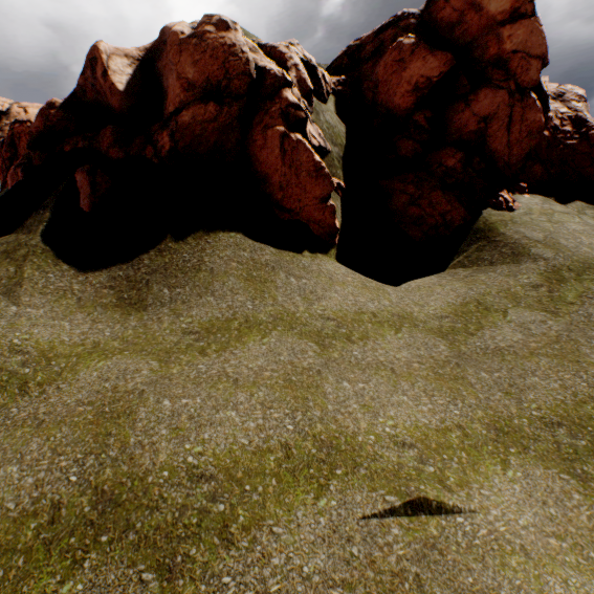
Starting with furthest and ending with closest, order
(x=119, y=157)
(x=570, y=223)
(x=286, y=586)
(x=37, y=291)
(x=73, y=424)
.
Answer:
(x=570, y=223) → (x=119, y=157) → (x=37, y=291) → (x=73, y=424) → (x=286, y=586)

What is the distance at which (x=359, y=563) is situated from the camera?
151 inches

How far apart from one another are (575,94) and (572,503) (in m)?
17.5

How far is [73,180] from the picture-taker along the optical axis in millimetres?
9423

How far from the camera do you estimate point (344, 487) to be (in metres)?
4.51

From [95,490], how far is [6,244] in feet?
24.6

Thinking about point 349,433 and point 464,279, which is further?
point 464,279

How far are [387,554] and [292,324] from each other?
4.35 meters

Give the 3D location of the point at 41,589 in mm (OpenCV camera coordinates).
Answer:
(-2825, 3230, 3657)

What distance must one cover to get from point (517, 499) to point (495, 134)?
43.1 feet

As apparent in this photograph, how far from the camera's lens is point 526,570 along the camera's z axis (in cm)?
399

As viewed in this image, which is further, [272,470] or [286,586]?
[272,470]

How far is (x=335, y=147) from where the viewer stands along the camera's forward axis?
1259cm

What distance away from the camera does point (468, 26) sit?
12845mm

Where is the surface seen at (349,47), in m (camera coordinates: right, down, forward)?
(2.43, -11.63, 15.77)

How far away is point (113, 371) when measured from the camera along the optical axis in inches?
230

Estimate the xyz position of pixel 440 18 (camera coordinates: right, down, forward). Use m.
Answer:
(5.69, -11.06, 13.45)

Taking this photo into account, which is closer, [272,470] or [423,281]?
[272,470]

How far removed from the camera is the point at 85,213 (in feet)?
28.5

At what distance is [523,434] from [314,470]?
390cm

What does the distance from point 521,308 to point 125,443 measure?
9.20 metres

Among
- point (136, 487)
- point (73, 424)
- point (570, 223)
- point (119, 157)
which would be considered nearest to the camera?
point (136, 487)

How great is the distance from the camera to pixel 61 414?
5.26 metres
